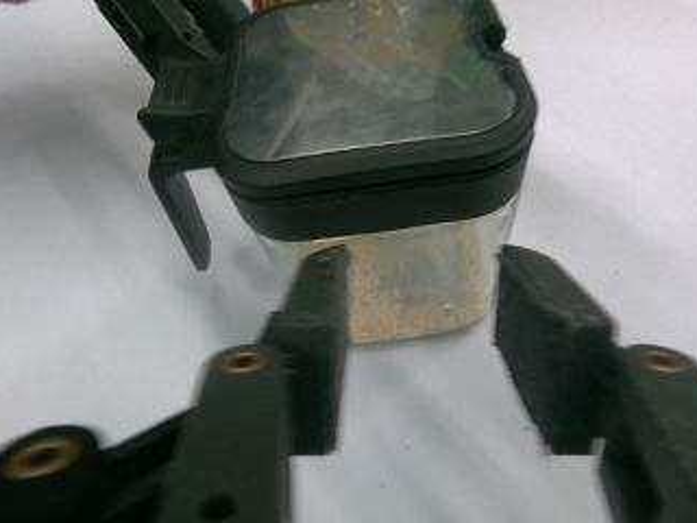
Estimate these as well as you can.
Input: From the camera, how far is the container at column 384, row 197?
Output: ~10.8 cm.
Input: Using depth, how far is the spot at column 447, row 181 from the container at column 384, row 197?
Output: ~1.5 cm.
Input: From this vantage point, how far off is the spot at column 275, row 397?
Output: ~6.4 cm.
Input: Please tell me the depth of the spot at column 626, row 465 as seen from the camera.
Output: ~6.2 cm.
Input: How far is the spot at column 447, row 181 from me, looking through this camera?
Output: ~10.5 cm.
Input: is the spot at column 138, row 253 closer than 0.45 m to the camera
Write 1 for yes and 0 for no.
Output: 1
